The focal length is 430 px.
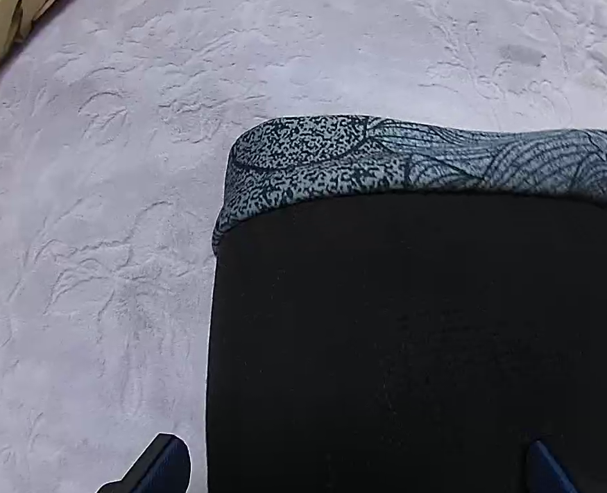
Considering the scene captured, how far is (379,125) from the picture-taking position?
0.135m

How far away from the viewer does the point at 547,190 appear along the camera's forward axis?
0.126m

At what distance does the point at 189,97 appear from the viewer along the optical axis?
222 mm

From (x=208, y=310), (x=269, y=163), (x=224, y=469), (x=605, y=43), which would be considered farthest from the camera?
(x=605, y=43)

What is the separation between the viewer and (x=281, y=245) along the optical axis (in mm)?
129

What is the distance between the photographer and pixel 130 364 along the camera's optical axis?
17.5cm

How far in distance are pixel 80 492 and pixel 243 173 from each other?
0.160 m

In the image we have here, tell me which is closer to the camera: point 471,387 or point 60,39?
point 471,387

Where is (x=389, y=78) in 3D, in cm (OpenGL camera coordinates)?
(4.4, 9.3, -21.8)

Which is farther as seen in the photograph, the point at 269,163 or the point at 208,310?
the point at 208,310

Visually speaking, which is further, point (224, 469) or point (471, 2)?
point (471, 2)

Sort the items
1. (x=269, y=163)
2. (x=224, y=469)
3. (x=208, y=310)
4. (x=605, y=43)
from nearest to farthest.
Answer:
(x=224, y=469), (x=269, y=163), (x=208, y=310), (x=605, y=43)

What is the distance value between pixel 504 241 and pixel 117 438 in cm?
17.4

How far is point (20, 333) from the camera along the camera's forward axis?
0.607 feet

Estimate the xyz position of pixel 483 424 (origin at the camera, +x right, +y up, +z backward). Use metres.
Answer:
(0.049, -0.048, -0.102)

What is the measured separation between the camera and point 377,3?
0.244 m

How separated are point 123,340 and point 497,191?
164 millimetres

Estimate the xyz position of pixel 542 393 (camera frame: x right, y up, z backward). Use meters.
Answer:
(0.068, -0.041, -0.104)

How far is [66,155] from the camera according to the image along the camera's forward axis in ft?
0.716

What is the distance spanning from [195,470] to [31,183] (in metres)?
0.185

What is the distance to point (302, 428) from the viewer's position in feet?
0.353

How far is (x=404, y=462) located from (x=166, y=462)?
0.064 metres

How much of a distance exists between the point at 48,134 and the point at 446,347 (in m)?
0.251
